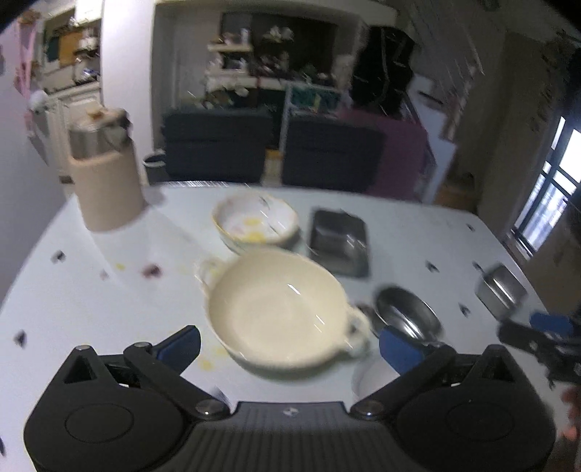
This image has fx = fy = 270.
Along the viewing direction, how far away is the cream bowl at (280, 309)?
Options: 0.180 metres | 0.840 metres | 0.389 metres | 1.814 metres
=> 0.389 metres
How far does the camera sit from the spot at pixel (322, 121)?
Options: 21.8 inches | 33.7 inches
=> 33.7 inches
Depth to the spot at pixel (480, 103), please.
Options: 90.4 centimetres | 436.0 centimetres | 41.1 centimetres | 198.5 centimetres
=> 198.5 centimetres
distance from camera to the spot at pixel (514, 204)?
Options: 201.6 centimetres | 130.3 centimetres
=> 201.6 centimetres
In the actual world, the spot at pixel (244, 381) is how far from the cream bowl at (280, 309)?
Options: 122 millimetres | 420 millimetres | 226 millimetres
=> 122 millimetres
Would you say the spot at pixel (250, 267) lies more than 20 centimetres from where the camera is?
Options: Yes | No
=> Yes
